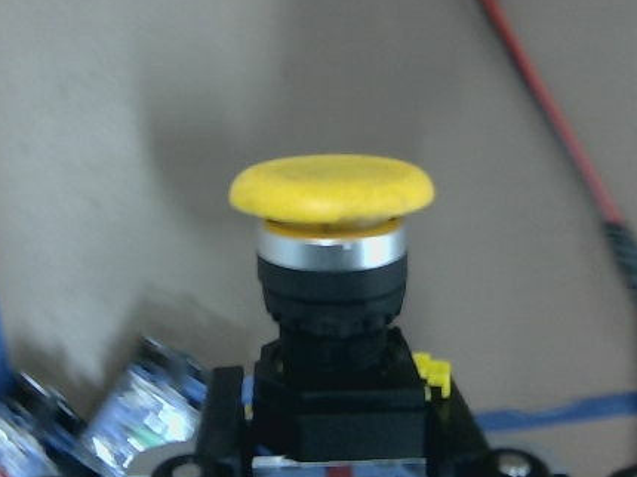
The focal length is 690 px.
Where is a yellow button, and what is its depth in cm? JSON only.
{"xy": [331, 188], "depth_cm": 13.6}
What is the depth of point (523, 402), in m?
0.25
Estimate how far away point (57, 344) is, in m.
0.23
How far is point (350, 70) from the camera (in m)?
0.22
